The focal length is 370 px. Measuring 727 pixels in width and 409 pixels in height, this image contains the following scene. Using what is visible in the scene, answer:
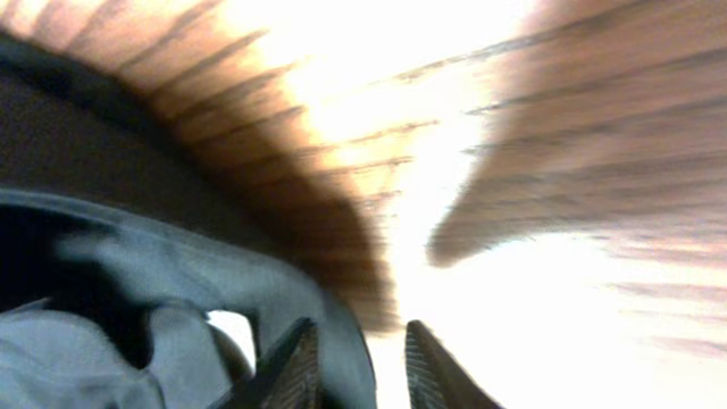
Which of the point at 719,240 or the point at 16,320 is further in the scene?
the point at 16,320

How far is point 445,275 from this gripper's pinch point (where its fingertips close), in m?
0.03

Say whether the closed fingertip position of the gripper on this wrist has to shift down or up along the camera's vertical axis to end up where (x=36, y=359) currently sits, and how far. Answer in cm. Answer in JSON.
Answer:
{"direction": "down", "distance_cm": 2.8}

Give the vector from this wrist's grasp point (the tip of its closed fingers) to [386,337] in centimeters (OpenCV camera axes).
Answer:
(1.0, 1.4, 3.9)

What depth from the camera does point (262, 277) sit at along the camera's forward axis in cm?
11.9

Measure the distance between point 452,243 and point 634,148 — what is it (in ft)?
0.14

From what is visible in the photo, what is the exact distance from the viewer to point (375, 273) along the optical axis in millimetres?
114

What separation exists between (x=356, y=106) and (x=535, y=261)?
56 millimetres

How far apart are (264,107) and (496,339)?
9.4 cm

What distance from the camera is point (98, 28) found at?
3.79 inches

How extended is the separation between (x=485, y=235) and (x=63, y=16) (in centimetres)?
12.5

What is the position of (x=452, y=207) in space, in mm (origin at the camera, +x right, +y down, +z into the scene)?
(22, 1, 88)

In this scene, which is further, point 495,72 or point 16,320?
point 16,320

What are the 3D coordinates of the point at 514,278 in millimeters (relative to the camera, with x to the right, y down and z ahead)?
(39, 19, 94)

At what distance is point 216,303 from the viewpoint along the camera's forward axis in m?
0.13

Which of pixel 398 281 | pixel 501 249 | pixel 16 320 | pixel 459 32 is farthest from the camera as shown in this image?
pixel 16 320

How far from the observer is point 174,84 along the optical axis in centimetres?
9.8

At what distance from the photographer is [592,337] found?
9.6 centimetres

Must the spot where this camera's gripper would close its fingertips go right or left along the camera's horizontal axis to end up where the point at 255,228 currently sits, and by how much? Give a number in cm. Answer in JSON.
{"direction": "left", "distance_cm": 3.3}

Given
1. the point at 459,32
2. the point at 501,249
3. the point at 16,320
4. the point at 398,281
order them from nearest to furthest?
the point at 459,32
the point at 501,249
the point at 398,281
the point at 16,320

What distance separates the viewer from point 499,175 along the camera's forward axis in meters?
0.08

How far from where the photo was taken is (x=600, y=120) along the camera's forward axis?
64mm

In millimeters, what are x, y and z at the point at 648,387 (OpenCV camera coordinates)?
(78, 50, 99)

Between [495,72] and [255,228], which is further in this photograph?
[255,228]

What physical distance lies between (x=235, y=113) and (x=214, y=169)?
0.03 meters

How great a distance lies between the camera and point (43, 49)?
0.354ft

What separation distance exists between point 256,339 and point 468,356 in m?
0.08
